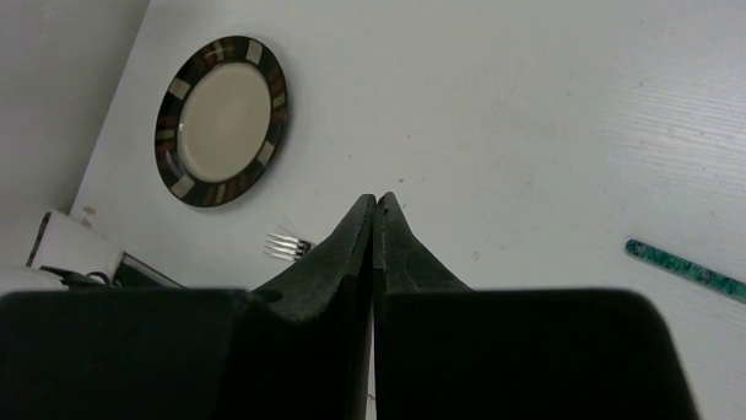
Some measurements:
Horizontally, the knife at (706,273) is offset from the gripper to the right.
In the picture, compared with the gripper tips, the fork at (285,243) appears lower.
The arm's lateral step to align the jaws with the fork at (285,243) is 11.7 centimetres left.
